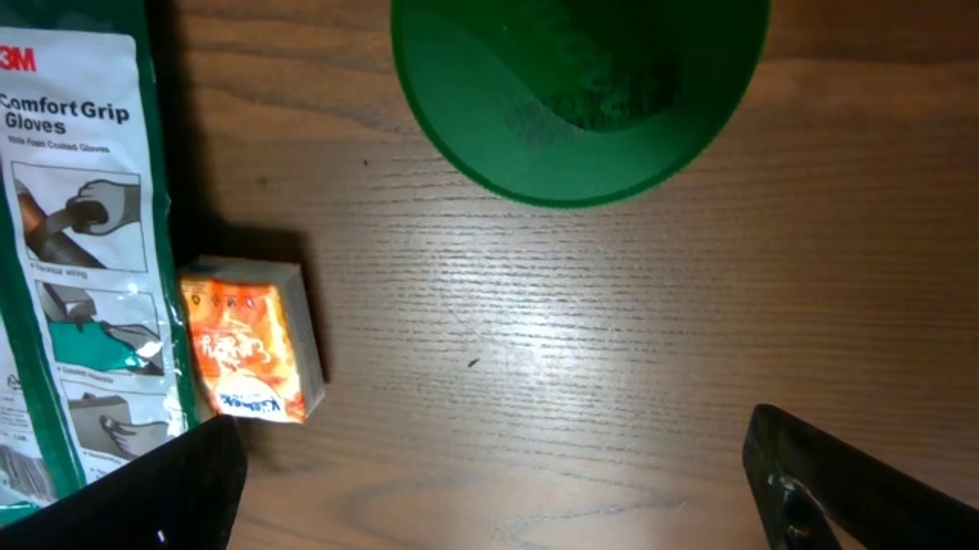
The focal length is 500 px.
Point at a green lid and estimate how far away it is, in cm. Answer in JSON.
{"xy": [572, 93], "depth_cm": 9.2}
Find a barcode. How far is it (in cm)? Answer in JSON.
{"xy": [25, 468], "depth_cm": 25.1}
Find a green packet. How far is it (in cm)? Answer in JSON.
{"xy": [97, 384], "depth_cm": 21.4}
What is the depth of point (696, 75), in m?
0.087
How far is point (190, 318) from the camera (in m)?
0.208
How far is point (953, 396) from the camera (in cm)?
19.5
